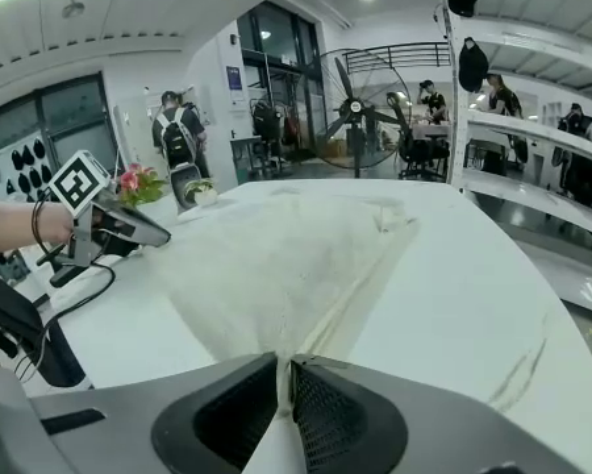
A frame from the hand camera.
Operator: For this image, determine the depth of pixel (236,159). No need to be exact.
Robot: 3254 mm
Operator: How far from the camera would you say the towel at (270,266) is? No need to be exact.
Robot: 215 mm
Operator: depth from camera for pixel (357,319)
No need to be exact.
Robot: 147 mm
Operator: Pixel (255,100) farther than pixel (174,152) by? No need to be exact.
Robot: 1945 mm
Operator: Is pixel (346,342) in excess of 81 mm from the lens? True or false?
Robot: true
